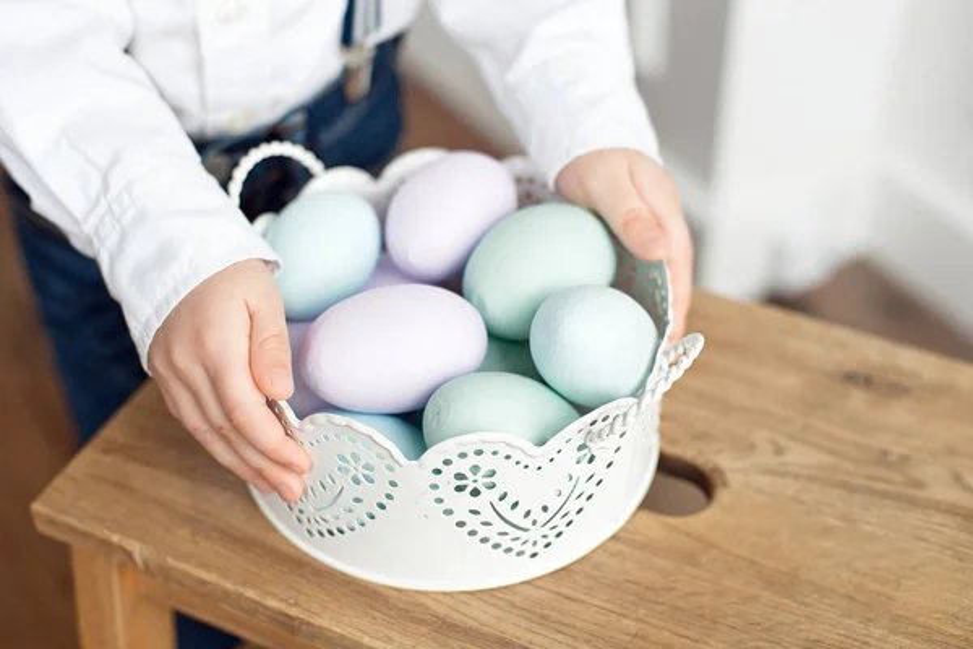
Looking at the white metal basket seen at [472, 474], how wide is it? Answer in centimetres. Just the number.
14

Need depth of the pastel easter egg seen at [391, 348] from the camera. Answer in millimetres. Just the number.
618

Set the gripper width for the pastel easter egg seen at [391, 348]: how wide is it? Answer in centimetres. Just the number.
4

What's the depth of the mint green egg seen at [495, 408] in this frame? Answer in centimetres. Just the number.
61

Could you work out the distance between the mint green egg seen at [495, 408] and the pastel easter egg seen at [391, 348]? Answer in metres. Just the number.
0.04

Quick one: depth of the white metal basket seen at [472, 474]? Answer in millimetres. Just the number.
603

